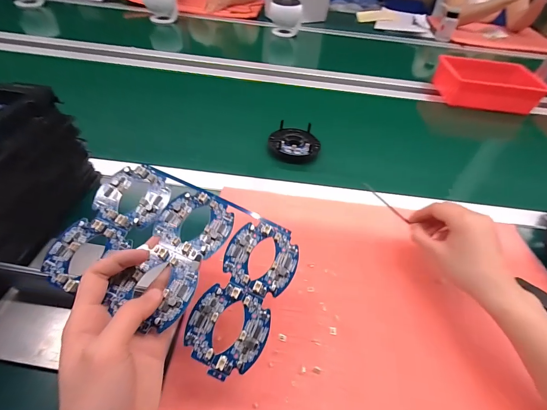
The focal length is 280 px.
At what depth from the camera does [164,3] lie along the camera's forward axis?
105.1 cm

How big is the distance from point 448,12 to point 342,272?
4.457ft

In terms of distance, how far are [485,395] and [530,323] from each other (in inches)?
3.39

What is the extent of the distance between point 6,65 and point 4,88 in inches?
25.19

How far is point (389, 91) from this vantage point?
879 mm

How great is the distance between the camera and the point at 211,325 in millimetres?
236

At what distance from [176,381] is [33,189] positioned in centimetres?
28.8

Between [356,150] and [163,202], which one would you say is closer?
[163,202]

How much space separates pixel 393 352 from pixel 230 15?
1.40 meters

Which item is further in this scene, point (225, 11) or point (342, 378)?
point (225, 11)

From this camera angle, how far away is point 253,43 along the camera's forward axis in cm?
162.7

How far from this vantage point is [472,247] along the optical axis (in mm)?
296

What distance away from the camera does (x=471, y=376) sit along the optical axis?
0.938 ft

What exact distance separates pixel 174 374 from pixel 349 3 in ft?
9.39

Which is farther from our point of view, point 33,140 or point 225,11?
point 225,11

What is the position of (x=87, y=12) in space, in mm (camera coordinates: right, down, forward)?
(-844, -876, 1260)

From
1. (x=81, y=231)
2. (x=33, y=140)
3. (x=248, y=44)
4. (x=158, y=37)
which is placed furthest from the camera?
(x=248, y=44)

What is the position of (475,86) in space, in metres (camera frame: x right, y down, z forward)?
(0.545, -0.320, 0.747)

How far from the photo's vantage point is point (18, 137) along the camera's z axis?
0.32 meters

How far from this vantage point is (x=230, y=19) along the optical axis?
125.4 centimetres

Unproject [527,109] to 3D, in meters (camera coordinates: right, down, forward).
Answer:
(0.695, -0.262, 0.757)

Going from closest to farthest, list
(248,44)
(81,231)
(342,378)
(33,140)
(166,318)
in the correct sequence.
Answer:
(166,318) → (81,231) → (342,378) → (33,140) → (248,44)

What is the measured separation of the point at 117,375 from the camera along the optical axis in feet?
0.56
